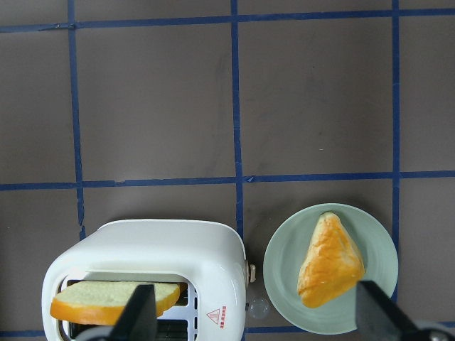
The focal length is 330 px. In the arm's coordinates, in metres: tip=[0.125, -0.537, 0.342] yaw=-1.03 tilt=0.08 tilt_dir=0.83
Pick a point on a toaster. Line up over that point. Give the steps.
Toaster: at (197, 253)
Where the gripper would land: (243, 204)
Offset right in the picture: about -0.052 m
Offset up in the picture: about -0.036 m
Picture right, in the arm's axes = (cos(yaw), sin(yaw)) = (cos(-1.03), sin(-1.03)) = (0.515, -0.857)
Picture up, in the arm's axes = (-sin(yaw), cos(yaw)) = (0.857, 0.515)
Move = offset right * picture right + offset up * picture up = -0.052 * (0.515, -0.857) + (-0.036) * (0.857, 0.515) = (-0.058, 0.026) m
New position = tip + move = (0.125, -0.537) + (-0.058, 0.026) = (0.067, -0.511) m
Distance to move = sqrt((-0.058)^2 + 0.026^2) = 0.064 m
Already lined up (within 0.02 m)? 0.064 >= 0.02, so no
